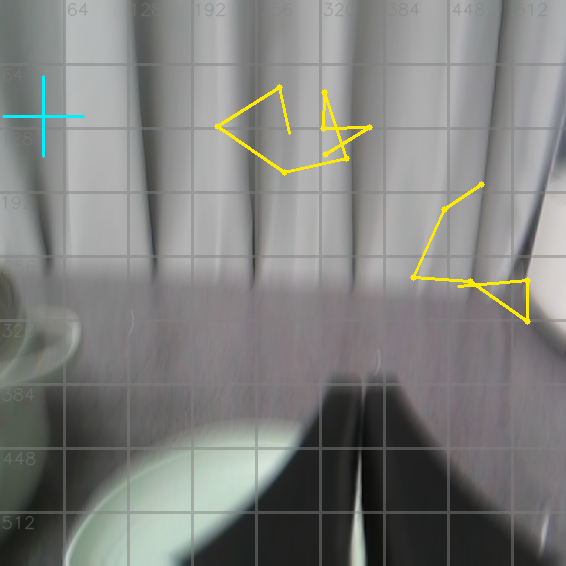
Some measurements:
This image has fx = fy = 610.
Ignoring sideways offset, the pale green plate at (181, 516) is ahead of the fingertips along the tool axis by 21 cm.
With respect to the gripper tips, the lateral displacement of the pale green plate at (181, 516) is 12 cm left.
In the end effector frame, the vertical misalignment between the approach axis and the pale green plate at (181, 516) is 22 cm down.
